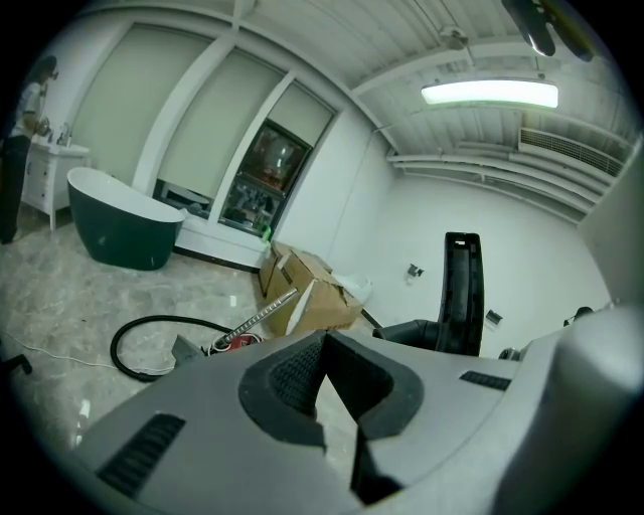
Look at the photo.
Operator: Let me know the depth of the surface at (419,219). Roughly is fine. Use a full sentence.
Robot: From the lens, the surface at (419,219) is about 209 cm away.
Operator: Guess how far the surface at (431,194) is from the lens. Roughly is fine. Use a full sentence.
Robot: Looking through the camera, the surface at (431,194) is about 202 cm away.
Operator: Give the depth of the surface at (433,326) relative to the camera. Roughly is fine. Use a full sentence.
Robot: The camera is separated from the surface at (433,326) by 14 cm.
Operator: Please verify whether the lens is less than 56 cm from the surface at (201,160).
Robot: No.
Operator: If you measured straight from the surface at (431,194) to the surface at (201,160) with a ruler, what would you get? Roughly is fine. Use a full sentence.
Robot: Taking depth into account, the surface at (431,194) and the surface at (201,160) are 314 cm apart.
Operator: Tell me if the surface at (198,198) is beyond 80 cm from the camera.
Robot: Yes.
